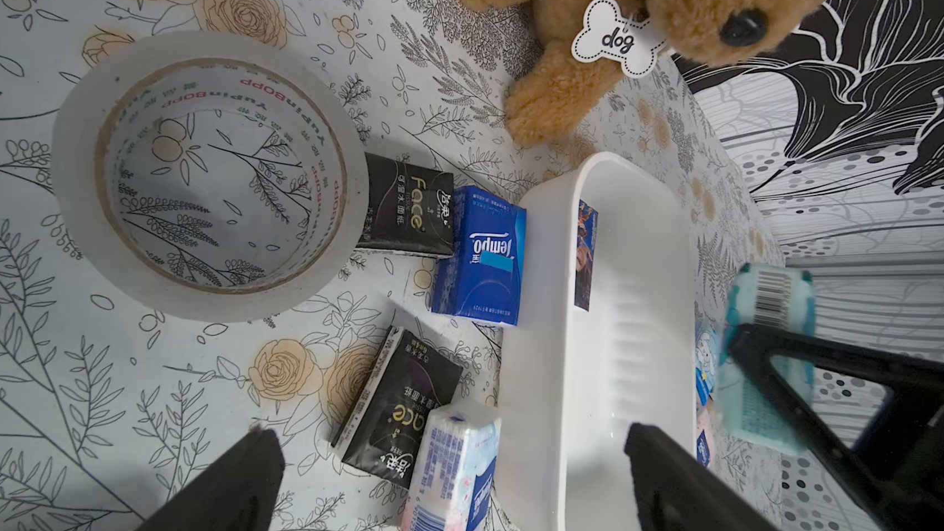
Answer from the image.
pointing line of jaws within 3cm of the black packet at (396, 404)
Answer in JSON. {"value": false}
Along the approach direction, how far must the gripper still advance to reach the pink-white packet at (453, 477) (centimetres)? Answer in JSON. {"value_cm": 4.6}
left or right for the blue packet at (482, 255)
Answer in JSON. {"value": "right"}
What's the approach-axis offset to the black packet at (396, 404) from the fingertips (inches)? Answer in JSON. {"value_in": 2.7}
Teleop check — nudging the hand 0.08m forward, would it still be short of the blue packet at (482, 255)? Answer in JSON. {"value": true}
